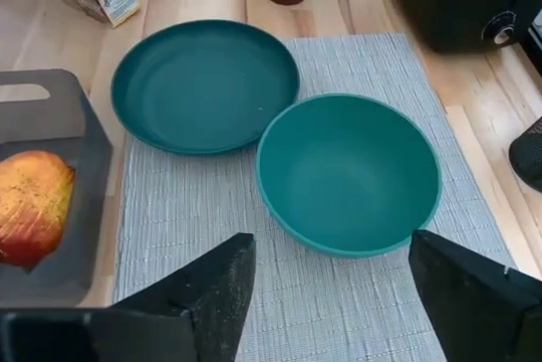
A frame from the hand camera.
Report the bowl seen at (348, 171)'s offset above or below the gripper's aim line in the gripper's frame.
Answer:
down 48 mm
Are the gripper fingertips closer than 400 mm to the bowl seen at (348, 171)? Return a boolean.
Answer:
true
